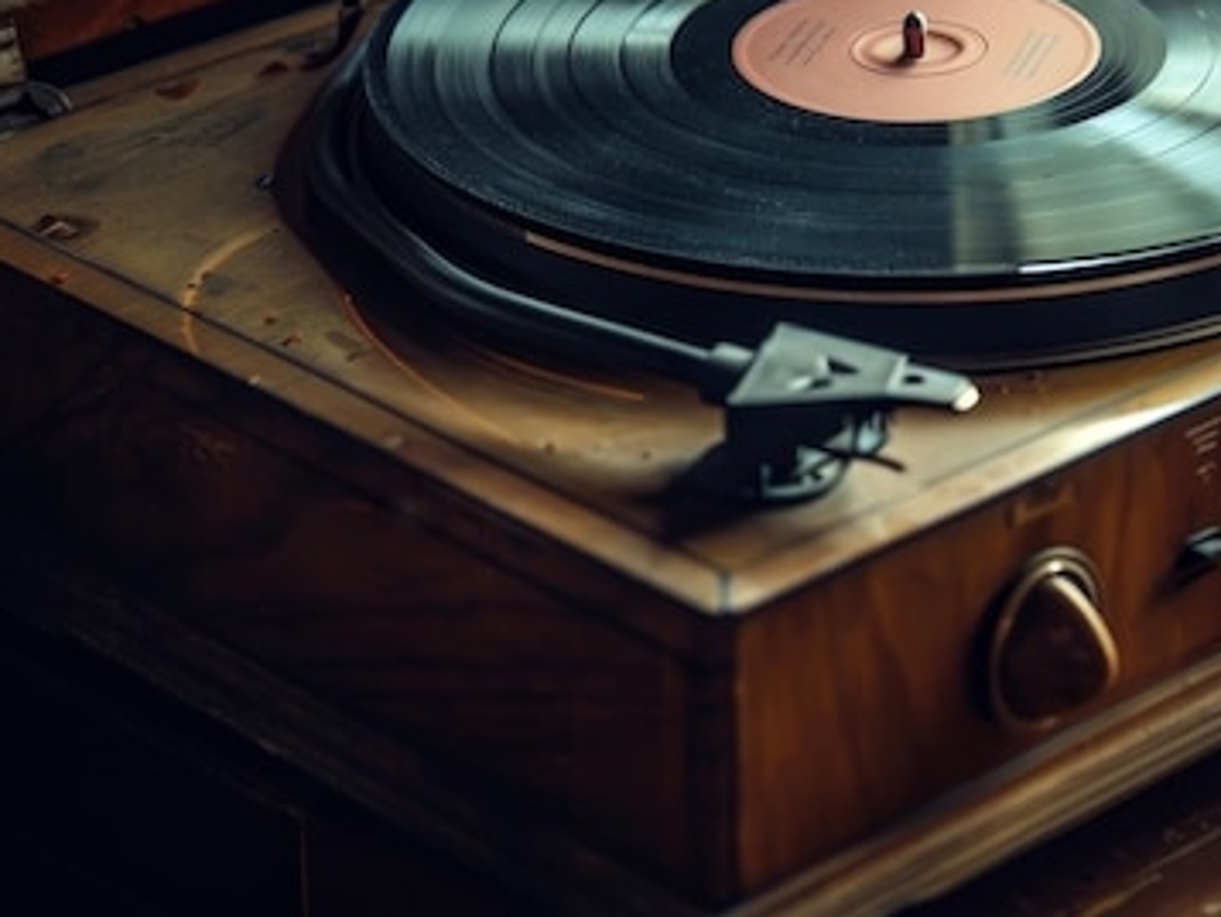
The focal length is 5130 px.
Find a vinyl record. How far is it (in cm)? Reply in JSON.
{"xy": [901, 111], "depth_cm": 136.1}
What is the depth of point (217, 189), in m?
1.366
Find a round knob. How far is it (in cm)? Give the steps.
Pixel: (1048, 641)
Endpoints: (1031, 727), (1068, 549)
Size in pixels = √((1068 − 1031)² + (727 − 549)²) = 182 px
True size ≈ 4.4 cm
Depth = focal length × true size / size in pixels = 5130 × 4.4 / 182 = 124.0 cm
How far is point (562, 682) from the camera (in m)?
1.233
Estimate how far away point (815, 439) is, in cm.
121.5
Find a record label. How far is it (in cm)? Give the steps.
Pixel: (914, 49)
Endpoints: (733, 53), (1099, 46)
Size in pixels = √((1099 − 733)² + (53 − 46)²) = 366 px
True size ≈ 10.0 cm
Depth = focal length × true size / size in pixels = 5130 × 10.0 / 366 = 140.2 cm
